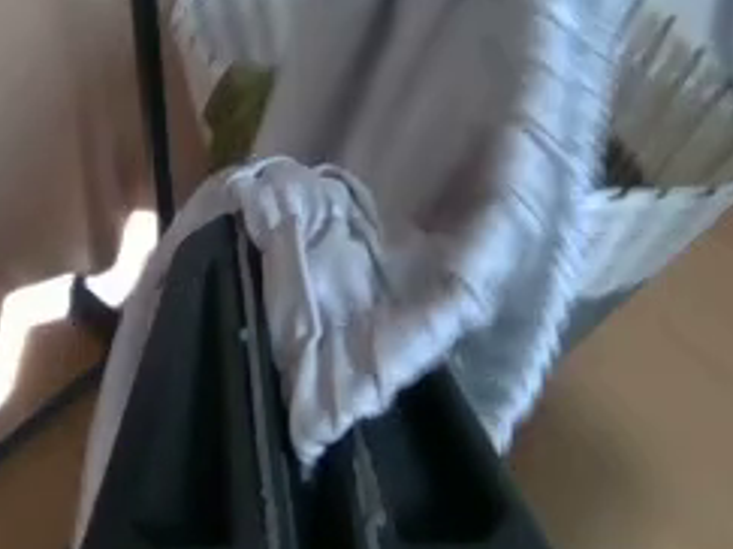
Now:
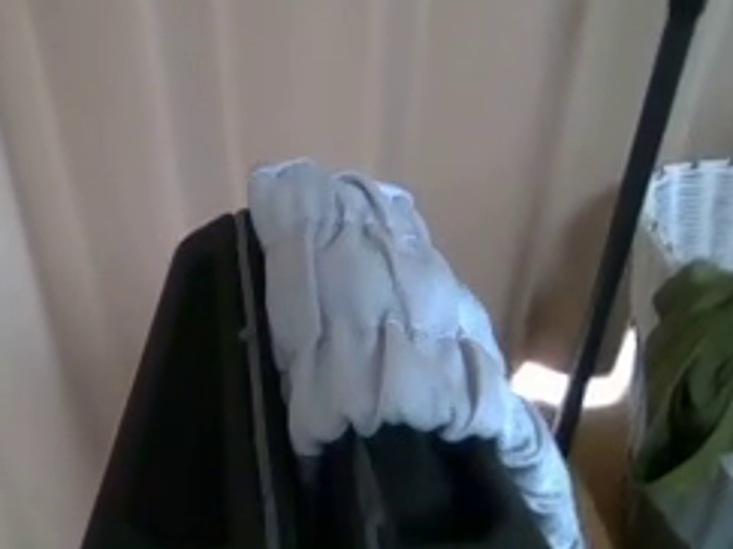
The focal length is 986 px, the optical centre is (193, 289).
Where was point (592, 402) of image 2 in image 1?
hidden
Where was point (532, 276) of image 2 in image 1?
[105, 125]
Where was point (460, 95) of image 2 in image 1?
out of view
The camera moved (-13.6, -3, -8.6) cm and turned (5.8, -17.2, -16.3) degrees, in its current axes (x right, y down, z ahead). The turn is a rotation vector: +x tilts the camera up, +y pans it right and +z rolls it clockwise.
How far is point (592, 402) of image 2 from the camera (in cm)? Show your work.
Same point in image 1: hidden, so can't triangulate
Depth by eye ≈ 134.2 cm
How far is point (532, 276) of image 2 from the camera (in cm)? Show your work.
Same point in image 1: (105, 125)
Lens distortion: small
Corrected for the turn = (105, 125) rotated by (-5.8, 17.2, 16.3) degrees = (436, 247)
Parallax in x = 436 - 532 = -96 px
Pixels from centre = 436 - 193 = 243 px
Depth = (focal length × move right - pixels from centre × move ahead) / parallax = (986 × (-13.6) - 243 × (-8.6)) / (-96) = (-13409.6 - (-2089.8)) / (-96) = -11319.8 / (-96) = 117.9 cm
